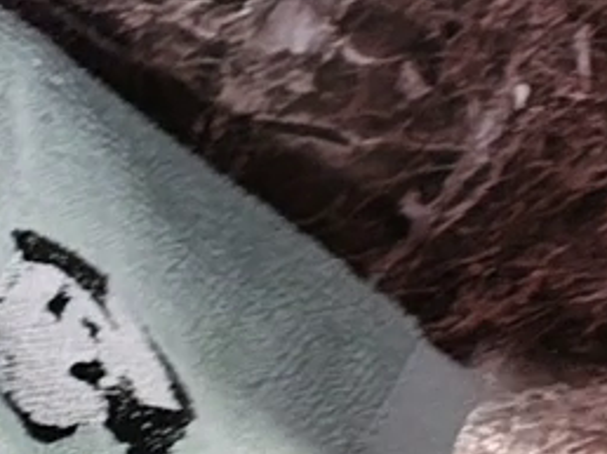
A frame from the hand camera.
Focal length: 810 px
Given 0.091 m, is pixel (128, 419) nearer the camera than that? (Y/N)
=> N
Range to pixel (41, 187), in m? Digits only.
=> 0.151
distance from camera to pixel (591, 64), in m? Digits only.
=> 0.131
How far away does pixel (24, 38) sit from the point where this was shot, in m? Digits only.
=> 0.147
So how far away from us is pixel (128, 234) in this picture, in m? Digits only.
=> 0.148
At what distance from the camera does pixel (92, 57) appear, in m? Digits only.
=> 0.155
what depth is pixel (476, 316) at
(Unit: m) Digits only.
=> 0.146
